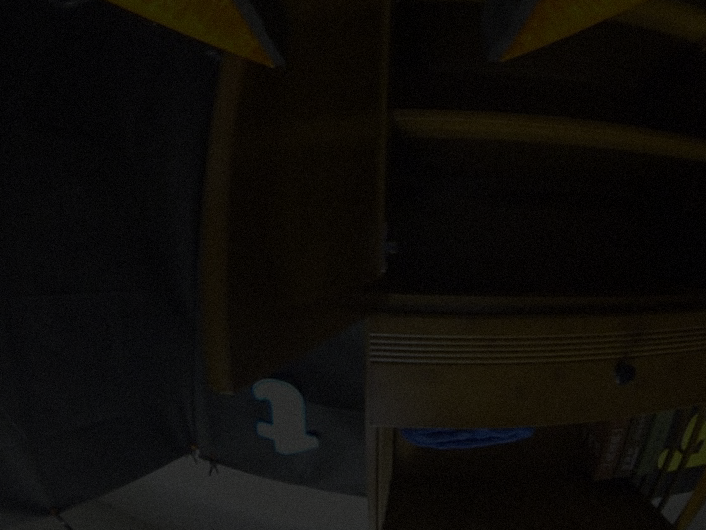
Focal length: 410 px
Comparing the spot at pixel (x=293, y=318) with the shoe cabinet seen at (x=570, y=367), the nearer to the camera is the spot at pixel (x=293, y=318).
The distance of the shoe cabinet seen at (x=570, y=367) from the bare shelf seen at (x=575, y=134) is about 30 centimetres.
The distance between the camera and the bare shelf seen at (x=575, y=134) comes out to 39 centimetres.
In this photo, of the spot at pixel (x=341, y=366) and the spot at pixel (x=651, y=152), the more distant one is the spot at pixel (x=341, y=366).
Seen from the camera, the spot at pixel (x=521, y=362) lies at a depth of 38 centimetres.
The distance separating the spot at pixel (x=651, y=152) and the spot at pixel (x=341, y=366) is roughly 90 centimetres.
